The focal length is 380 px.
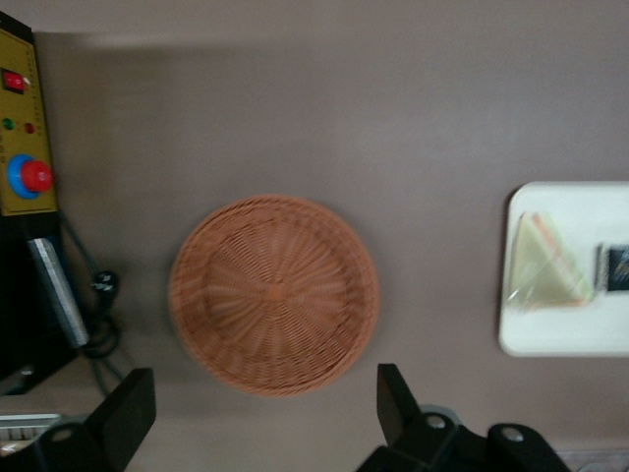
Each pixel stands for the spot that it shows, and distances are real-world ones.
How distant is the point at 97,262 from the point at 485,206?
599 mm

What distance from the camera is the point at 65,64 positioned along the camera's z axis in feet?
1.795

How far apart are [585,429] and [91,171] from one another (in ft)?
2.893

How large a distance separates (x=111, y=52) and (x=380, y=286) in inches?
20.61

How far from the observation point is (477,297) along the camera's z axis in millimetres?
593

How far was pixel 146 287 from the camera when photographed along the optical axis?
59.3 cm

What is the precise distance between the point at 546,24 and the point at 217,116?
487mm

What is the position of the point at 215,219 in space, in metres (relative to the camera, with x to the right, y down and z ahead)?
(-0.140, -0.029, 0.525)

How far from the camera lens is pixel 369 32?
0.538 m

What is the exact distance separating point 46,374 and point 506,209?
0.707 metres

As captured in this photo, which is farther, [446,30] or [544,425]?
[544,425]

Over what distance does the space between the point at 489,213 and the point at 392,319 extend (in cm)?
21.8

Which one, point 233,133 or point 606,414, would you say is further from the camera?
point 606,414

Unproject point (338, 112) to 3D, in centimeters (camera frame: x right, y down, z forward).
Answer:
(3.1, -18.7, 55.4)

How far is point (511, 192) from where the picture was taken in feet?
1.868

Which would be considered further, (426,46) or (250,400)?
(250,400)

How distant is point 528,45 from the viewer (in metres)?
0.540

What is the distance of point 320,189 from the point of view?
569 millimetres

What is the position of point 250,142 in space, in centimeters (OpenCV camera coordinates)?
(-9.9, -14.6, 56.0)

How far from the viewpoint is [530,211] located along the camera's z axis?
0.571 m

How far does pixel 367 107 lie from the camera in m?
0.553
